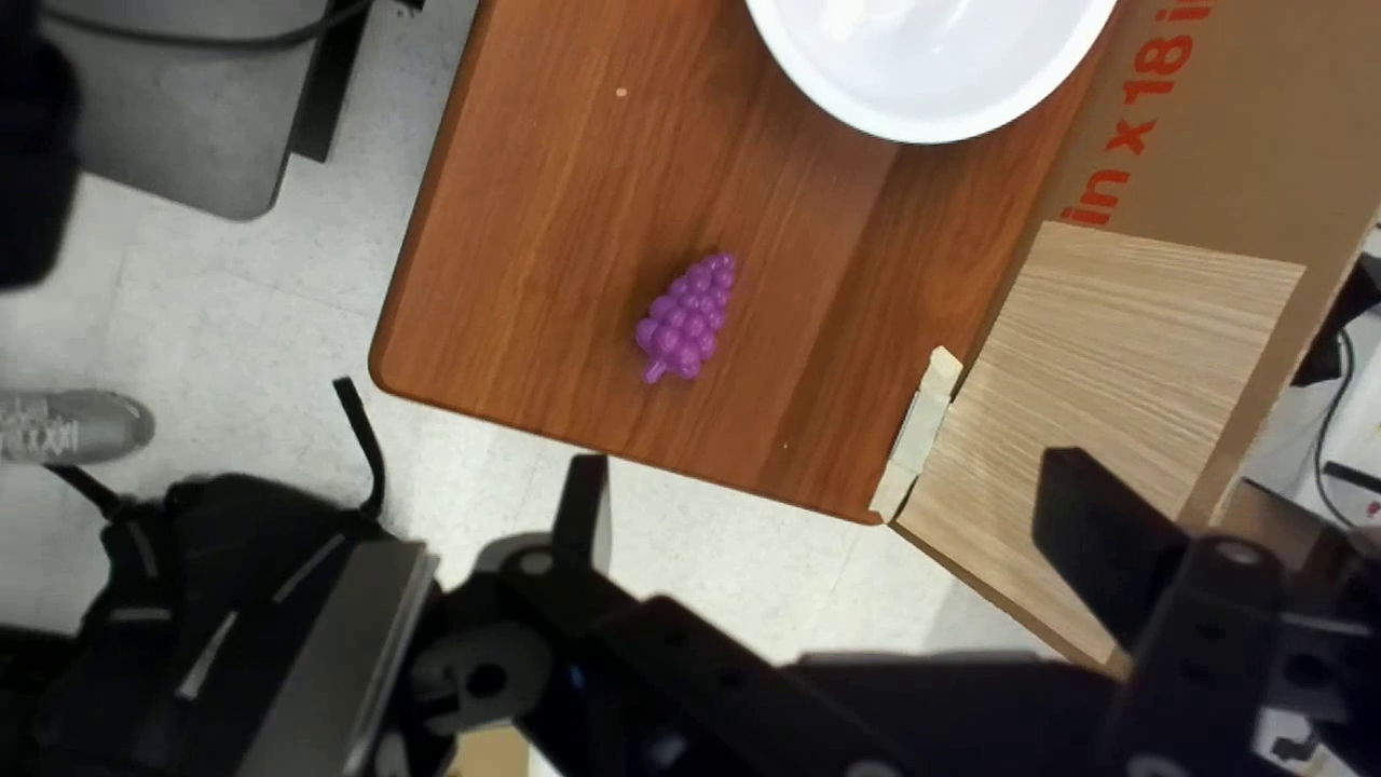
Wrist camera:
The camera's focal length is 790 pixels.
> If this picture were rotated 180 degrees, would the worktop at x=518, y=248 end up to the right or left of the pale strip at x=916, y=438?
right
> Horizontally in the camera view, the space between the pale strip at x=916, y=438 and the worktop at x=518, y=248 lies on which side of the pale strip at x=916, y=438, left or right?
left
